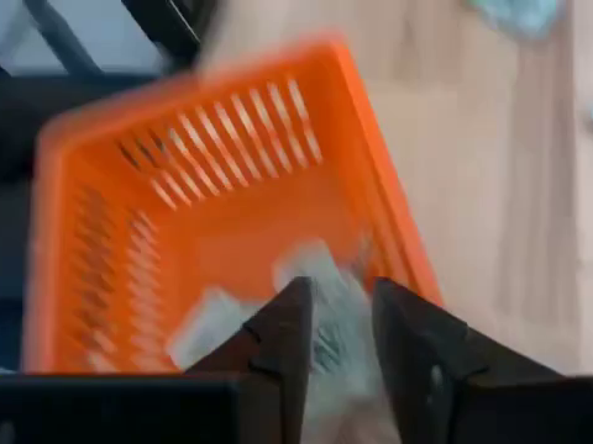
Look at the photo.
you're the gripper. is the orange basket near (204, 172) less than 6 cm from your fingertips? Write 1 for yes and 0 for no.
0
